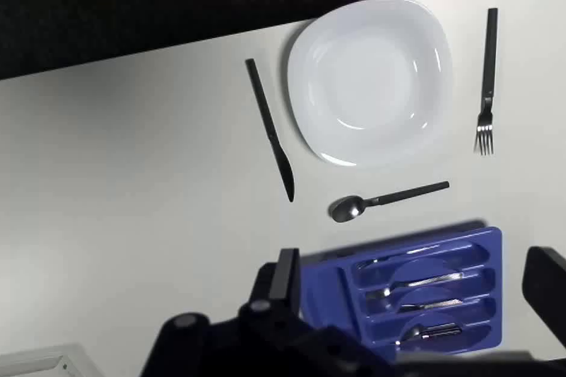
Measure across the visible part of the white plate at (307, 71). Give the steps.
Real size ≈ 22.2 cm
Opposite edges: (288, 83), (452, 83)
Size in pixels = 452 − 288 = 164 px
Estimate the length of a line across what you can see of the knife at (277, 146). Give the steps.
Real size ≈ 21.4 cm
Opposite edges: (248, 58), (294, 197)
Size in pixels = √((294 − 248)² + (197 − 58)²) = 146 px
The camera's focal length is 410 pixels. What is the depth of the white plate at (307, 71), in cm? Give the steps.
Distance = focal length × real size / size in pixels = 410 × 22.2 / 164 = 55.5 cm
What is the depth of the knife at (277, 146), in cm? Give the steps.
Distance = focal length × real size / size in pixels = 410 × 21.4 / 146 = 60.1 cm
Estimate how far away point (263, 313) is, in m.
0.111
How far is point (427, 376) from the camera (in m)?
0.083
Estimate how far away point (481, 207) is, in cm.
67.6
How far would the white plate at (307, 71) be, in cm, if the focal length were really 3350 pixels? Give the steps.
Distance = focal length × real size / size in pixels = 3350 × 22.2 / 164 = 453.5 cm
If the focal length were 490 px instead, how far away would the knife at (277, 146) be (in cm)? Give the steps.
Distance = focal length × real size / size in pixels = 490 × 21.4 / 146 = 71.8 cm
